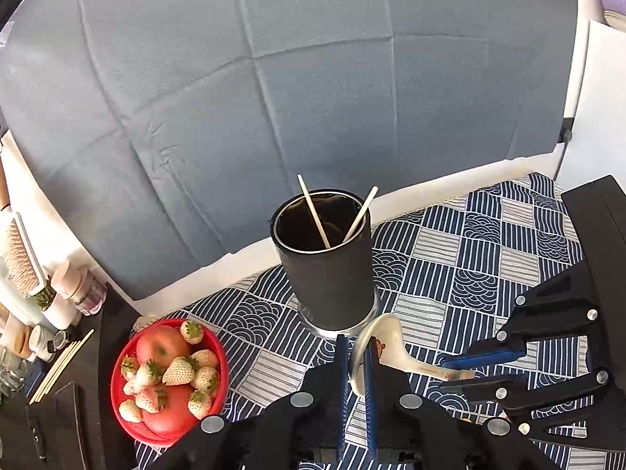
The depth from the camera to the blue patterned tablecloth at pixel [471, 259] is 0.44 m.
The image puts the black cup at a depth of 0.28 m.
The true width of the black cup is 0.10 m.
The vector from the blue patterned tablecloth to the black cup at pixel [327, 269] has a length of 0.27 m.
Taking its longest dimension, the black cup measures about 0.18 m.
